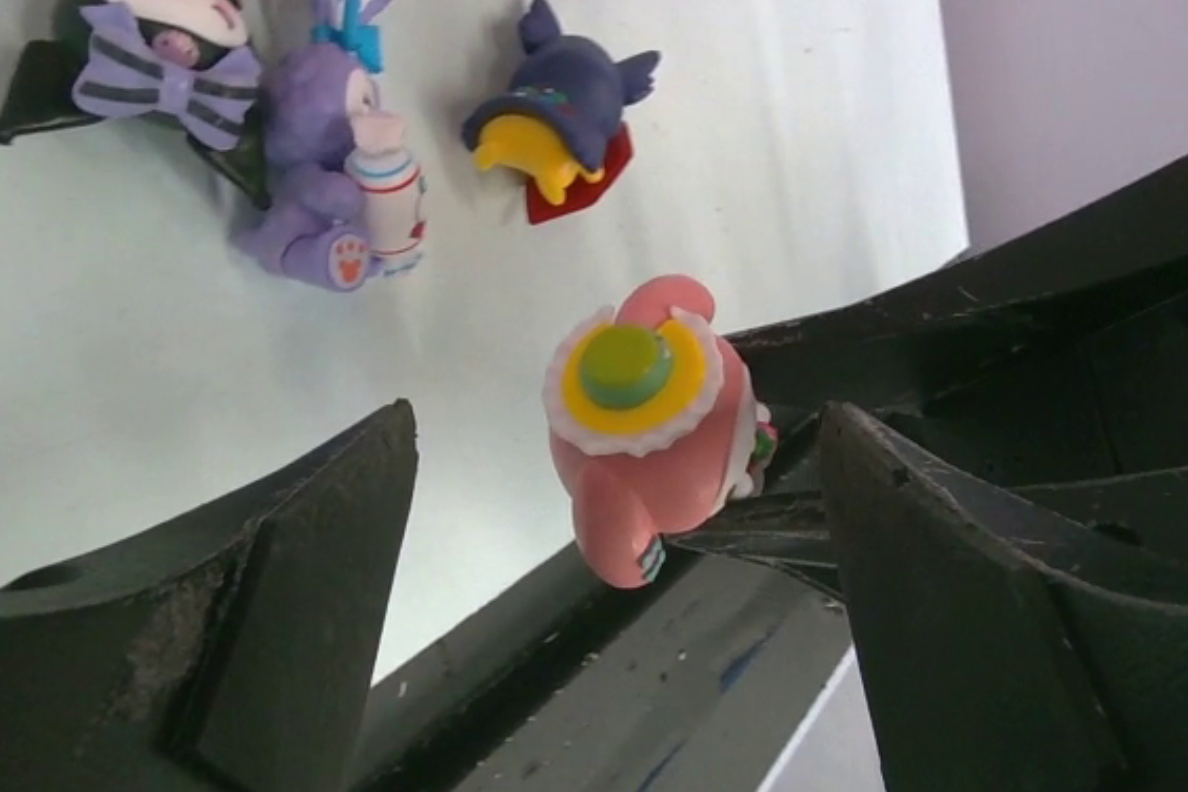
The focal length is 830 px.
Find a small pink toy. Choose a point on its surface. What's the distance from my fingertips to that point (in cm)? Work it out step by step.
Where the fingertips would meet: pixel (611, 424), depth ~ 14.9 cm
Small pink toy: pixel (664, 437), depth ~ 14.0 cm
Forward = object depth - fingertip depth = 14.0 - 14.9 = -0.9 cm
Right of the fingertips ~ 0.9 cm
Down from the fingertips ~ 0.1 cm
Total distance = sqrt(forward**2 + right**2 + down**2) = sqrt((-0.9)**2 + 0.9**2 + 0.1**2) = 1.3 cm
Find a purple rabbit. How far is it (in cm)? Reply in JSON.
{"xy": [327, 234], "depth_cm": 18.7}
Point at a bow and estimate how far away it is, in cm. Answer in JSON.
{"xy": [125, 78], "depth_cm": 15.0}
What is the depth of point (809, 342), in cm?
17.7
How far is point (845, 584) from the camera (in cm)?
13.2
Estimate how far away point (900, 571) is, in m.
0.11
